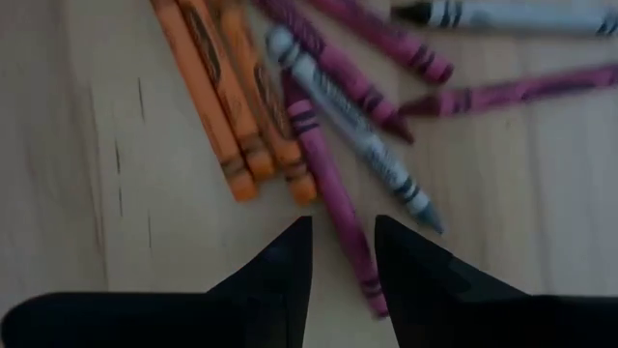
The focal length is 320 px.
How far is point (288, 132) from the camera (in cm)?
10.6
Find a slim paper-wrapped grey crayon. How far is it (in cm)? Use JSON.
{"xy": [516, 15], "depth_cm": 11.0}
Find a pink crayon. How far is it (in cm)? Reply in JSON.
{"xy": [301, 114], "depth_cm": 10.5}
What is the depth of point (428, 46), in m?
0.11
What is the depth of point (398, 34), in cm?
10.8
